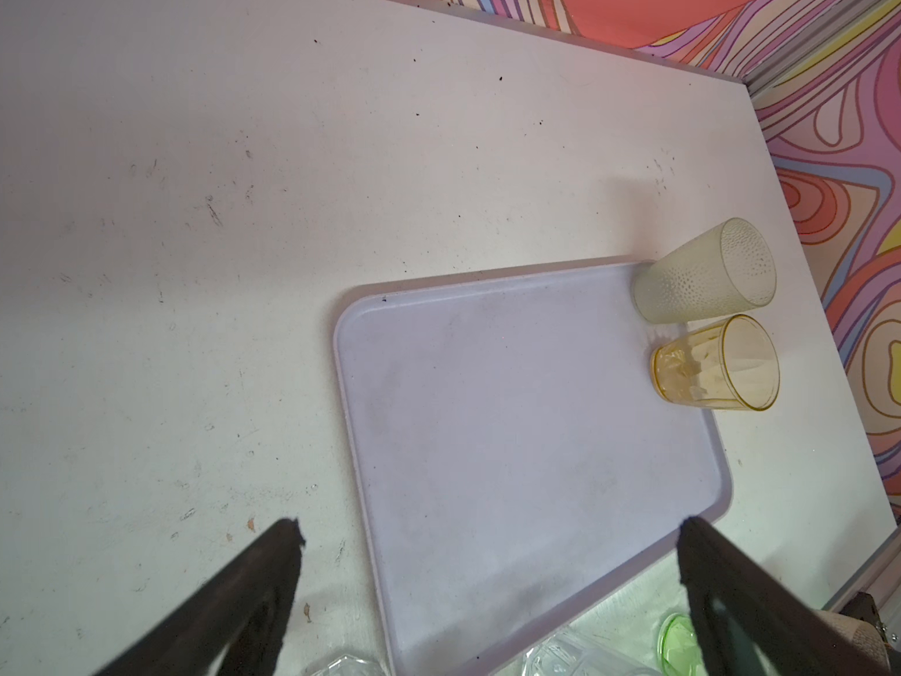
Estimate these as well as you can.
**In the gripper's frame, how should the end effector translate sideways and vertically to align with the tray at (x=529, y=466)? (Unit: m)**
You'd move 0.039m to the right and 0.167m down.

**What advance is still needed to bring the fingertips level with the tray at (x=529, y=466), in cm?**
The tray at (x=529, y=466): 18.6cm.

